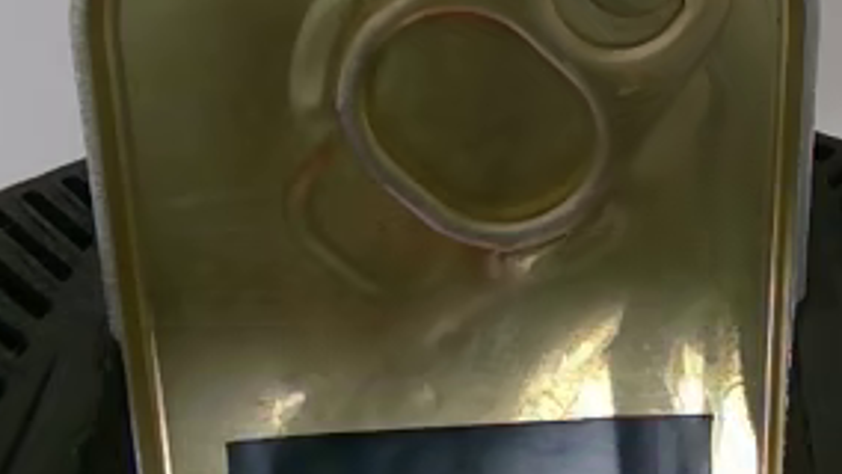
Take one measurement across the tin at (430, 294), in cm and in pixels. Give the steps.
True size ≈ 5.2 cm
Opposite edges: (108, 294), (790, 294)
Size in the image = 790 − 108 = 682 px
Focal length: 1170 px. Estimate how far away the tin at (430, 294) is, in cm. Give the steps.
Distance from the camera = focal length × true size ÷ size in the image = 1170 × 5.2 ÷ 682 = 8.9 cm
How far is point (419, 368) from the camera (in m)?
0.09
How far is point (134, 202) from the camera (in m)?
0.09
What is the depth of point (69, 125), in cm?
20.6
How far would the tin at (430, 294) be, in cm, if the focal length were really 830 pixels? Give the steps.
Distance from the camera = focal length × true size ÷ size in the image = 830 × 5.2 ÷ 682 = 6.3 cm
